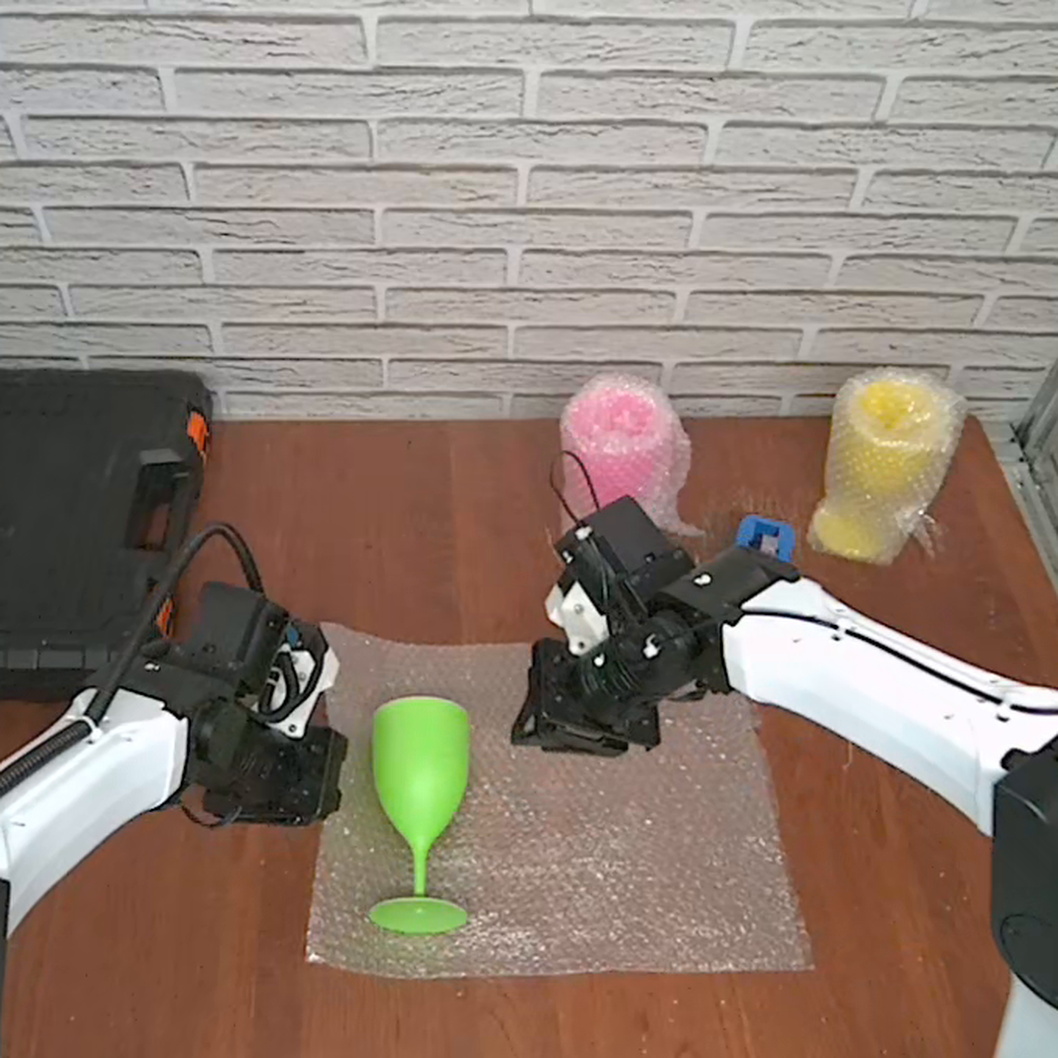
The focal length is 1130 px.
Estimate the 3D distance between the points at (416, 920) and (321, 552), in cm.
39.3
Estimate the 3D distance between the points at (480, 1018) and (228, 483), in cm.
58.9
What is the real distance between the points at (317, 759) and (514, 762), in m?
0.230
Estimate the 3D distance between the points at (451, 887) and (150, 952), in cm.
23.8
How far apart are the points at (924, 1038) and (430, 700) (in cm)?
44.6
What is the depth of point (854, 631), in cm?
59.6
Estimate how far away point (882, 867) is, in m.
0.928
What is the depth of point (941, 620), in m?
1.077
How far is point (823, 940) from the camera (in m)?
0.883
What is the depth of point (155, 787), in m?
0.617
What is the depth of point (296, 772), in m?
0.791
